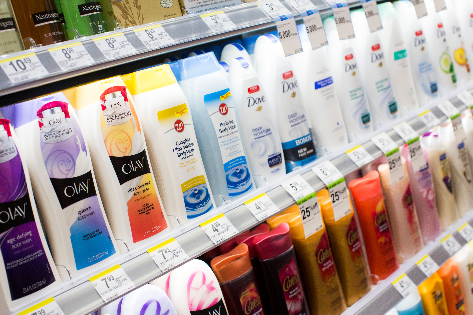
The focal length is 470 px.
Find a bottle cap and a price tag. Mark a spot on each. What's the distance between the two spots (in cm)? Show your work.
Bottle cap: at (232, 263), depth ~ 70.8 cm
Price tag: at (305, 203), depth ~ 77.2 cm
Gap across the image ~ 14.6 cm
Depth gap = 77.2 - 70.8 = 6.4 cm
Total distance = sqrt(gap across the image**2 + depth gap**2) = sqrt(14.6**2 + 6.4**2) = 15.9 cm
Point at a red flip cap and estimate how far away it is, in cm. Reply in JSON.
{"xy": [273, 242], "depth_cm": 74.3}
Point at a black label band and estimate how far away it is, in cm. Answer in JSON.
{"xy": [74, 189], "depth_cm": 61.2}
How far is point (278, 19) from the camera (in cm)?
77.8
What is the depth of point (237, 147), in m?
0.753
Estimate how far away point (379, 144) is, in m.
0.905
